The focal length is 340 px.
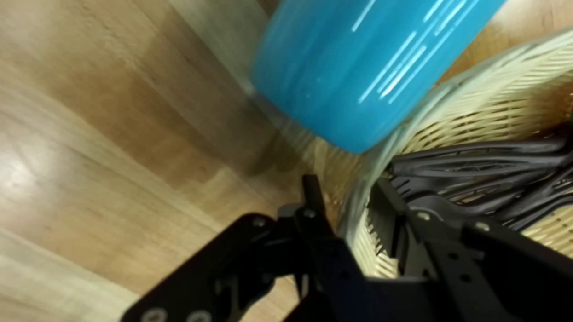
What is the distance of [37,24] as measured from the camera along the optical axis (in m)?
0.110

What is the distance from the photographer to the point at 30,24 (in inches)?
4.29

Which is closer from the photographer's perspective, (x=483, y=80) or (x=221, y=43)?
(x=221, y=43)

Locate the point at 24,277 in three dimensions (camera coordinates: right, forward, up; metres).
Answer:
(-0.111, 0.143, -0.049)

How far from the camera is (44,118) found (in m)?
0.121

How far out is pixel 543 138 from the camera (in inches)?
7.83

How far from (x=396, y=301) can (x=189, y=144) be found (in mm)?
101

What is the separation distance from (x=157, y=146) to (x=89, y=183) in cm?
3.0

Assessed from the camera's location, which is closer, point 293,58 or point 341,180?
point 293,58

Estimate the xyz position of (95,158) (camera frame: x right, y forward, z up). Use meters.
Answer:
(-0.076, 0.133, 0.001)

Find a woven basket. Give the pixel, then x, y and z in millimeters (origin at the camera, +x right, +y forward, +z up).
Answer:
(440,95), at (71, 156, 30)

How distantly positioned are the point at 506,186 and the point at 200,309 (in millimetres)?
192

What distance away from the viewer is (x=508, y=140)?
0.635 feet

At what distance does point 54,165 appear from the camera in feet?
0.423

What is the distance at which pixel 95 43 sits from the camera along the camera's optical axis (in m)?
0.118

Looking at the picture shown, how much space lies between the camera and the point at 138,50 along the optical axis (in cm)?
12.3

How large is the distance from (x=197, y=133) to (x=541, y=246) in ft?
0.432

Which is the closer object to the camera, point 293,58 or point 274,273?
point 293,58
